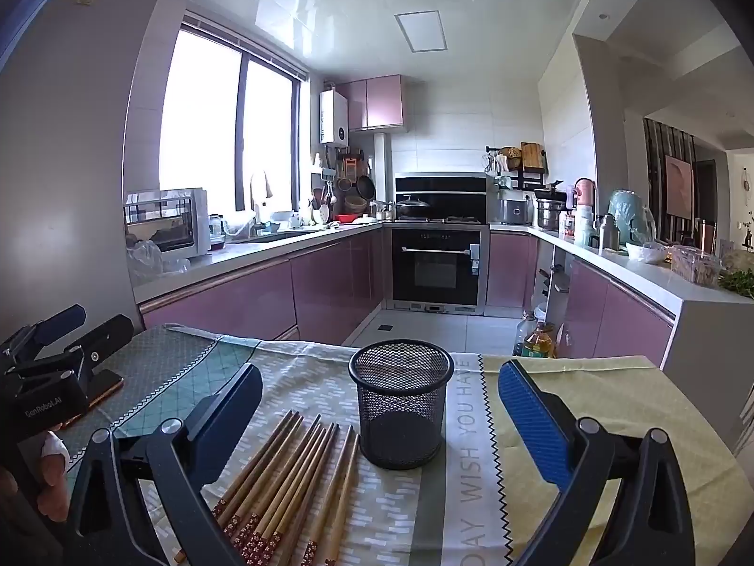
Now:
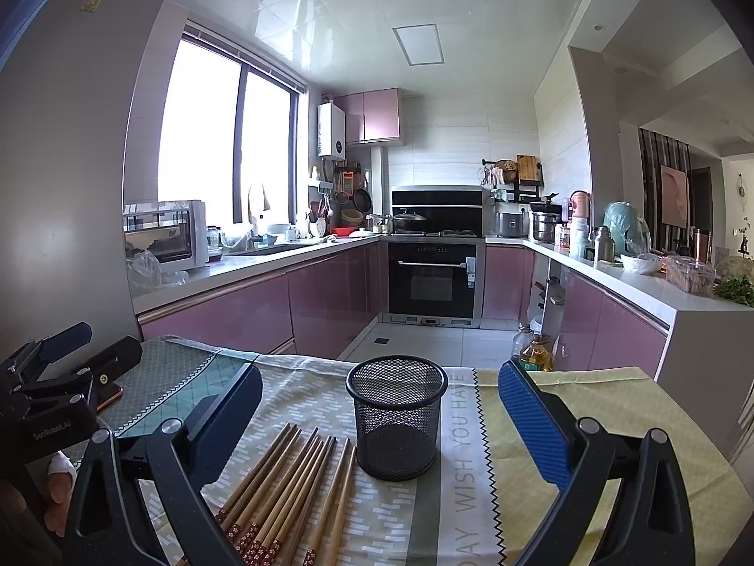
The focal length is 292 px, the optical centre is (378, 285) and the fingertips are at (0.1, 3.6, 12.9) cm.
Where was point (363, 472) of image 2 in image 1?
[367, 460]
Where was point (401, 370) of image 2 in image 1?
[406, 355]
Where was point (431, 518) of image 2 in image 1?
[435, 508]
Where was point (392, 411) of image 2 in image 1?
[396, 397]
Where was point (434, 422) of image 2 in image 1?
[439, 408]
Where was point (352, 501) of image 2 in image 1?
[355, 491]
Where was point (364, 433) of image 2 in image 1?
[368, 420]
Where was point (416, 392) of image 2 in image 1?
[420, 377]
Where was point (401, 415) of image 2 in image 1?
[406, 401]
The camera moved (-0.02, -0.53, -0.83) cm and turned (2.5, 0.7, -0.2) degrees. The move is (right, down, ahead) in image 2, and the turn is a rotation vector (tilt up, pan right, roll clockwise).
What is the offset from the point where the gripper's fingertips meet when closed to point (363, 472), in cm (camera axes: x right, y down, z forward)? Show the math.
In image 1: (367, 460)
Lens distortion: too large to triangulate
Estimated depth ~ 24.0 cm
Right of the camera ~ -1.4 cm
Down from the camera ~ 18.1 cm
From the fingertips = (right, down, depth) - fingertips = (-1.4, 18.1, 24.0) - (0.1, 3.6, 12.9) = (-1.5, 14.5, 11.1) cm
Between the fingers? no
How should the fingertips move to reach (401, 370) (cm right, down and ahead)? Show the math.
In image 1: (406, 355)
Lens distortion: small
Corrected for the turn = (406, 355) rotated by (-2.5, -0.7, 0.2) degrees = (402, 369)
Shift in x = 402 - 401 = 1 px, too small to triangulate
Estimated depth ~ 27.1 cm
Right of the camera ~ 2.2 cm
Down from the camera ~ 8.2 cm
From the fingertips = (right, down, depth) - fingertips = (2.2, 8.2, 27.1) - (0.1, 3.6, 12.9) = (2.1, 4.6, 14.2) cm
Between the fingers? no
